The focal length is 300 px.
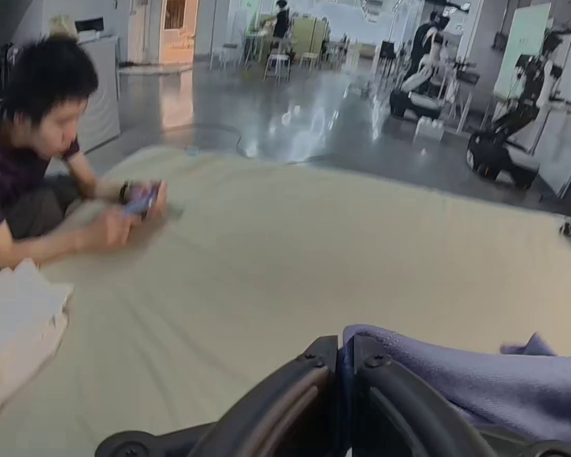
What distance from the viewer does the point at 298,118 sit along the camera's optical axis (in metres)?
3.062

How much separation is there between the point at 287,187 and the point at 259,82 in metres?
4.324

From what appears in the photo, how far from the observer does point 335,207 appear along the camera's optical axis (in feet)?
2.439

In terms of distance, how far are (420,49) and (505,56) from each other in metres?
1.360

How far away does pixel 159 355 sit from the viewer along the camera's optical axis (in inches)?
15.47

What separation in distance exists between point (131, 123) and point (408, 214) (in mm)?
2821

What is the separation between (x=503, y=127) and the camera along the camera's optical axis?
2007 millimetres

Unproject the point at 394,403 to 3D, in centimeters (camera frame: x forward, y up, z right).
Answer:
(6.6, -4.7, 2.7)

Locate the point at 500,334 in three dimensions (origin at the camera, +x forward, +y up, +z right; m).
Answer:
(0.424, -0.207, 0.387)

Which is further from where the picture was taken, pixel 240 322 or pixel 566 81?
pixel 566 81

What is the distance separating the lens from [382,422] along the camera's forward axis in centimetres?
6.9

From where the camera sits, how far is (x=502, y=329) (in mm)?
433

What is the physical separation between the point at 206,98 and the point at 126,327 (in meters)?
3.610

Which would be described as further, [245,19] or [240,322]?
[245,19]

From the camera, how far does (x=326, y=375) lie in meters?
0.084

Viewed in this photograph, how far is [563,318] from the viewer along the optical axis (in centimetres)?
43.4

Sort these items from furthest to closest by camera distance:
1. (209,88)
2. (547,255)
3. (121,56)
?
(121,56), (209,88), (547,255)

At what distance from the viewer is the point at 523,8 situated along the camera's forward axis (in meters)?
2.236

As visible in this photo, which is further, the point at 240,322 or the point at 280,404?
the point at 240,322

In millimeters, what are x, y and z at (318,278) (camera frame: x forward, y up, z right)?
(540, -93, 59)

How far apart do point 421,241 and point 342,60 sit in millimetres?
6026

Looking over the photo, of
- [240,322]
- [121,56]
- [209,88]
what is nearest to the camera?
[240,322]

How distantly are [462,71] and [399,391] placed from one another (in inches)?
160.77
